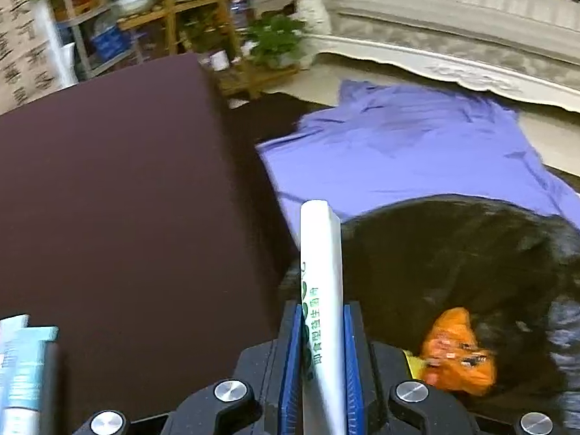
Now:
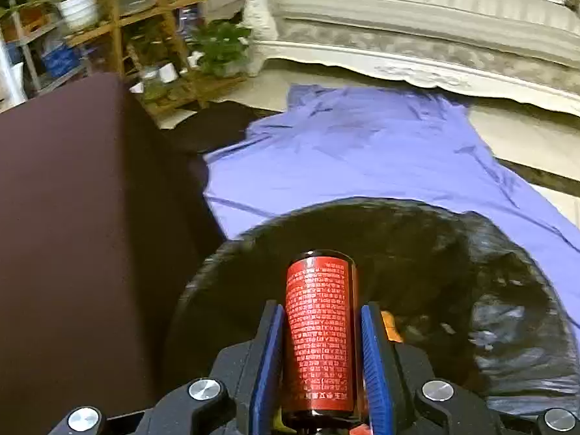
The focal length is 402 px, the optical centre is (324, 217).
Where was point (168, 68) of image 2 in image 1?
[220, 56]
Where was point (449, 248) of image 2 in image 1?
[533, 249]
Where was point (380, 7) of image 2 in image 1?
[435, 7]
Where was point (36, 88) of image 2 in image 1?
[85, 70]
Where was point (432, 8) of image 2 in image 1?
[486, 12]
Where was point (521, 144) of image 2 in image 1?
[568, 152]
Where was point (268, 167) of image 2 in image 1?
[320, 161]
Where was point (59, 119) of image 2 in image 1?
[139, 96]
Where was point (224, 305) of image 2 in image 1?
hidden
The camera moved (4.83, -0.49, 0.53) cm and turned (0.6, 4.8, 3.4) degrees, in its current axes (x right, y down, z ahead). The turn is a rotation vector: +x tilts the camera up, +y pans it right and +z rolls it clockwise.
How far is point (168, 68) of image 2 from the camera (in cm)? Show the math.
Same point in image 1: (220, 56)
Lens distortion: too large to triangulate
Estimated depth ≈ 152.3 cm
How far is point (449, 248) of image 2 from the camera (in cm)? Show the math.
Same point in image 1: (533, 249)
Lens distortion: too large to triangulate
Estimated depth ≈ 30.6 cm
